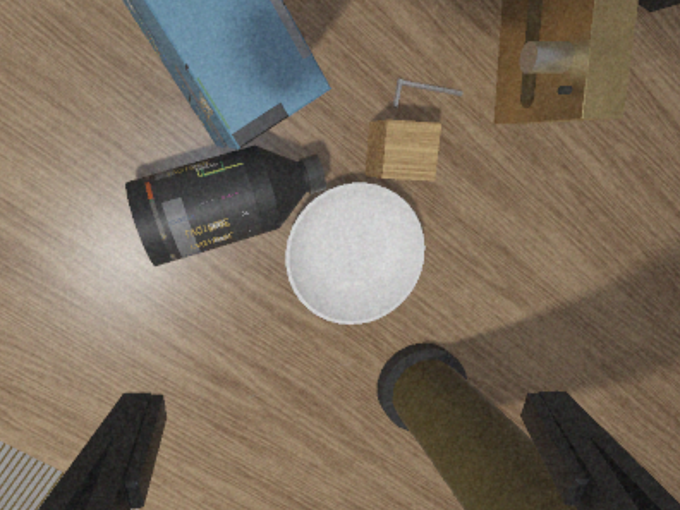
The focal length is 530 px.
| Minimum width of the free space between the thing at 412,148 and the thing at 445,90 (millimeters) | 14 |
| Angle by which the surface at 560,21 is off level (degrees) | 90 |
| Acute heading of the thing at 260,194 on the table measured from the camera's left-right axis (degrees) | 14 |
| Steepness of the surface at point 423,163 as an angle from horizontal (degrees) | 0 |
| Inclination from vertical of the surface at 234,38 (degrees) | 90 |
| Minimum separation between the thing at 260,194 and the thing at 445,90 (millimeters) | 90 |
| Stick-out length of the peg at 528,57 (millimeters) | 29 |
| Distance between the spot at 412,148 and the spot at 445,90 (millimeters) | 79 |
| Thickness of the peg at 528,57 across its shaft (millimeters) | 21 |
